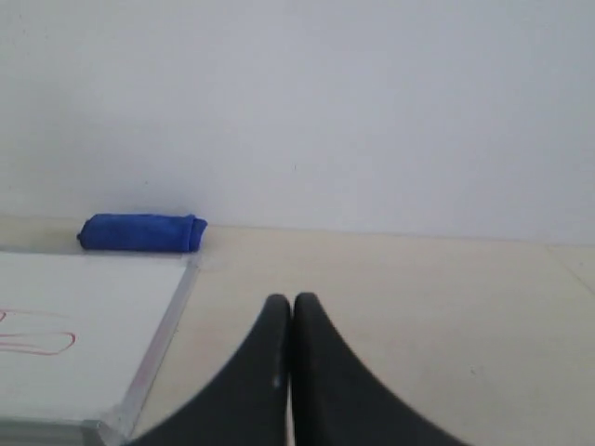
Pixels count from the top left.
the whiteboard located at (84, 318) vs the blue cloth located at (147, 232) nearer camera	whiteboard
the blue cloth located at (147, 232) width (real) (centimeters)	5.2
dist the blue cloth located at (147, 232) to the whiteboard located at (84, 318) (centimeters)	15.6
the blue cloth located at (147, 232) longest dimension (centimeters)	15.8
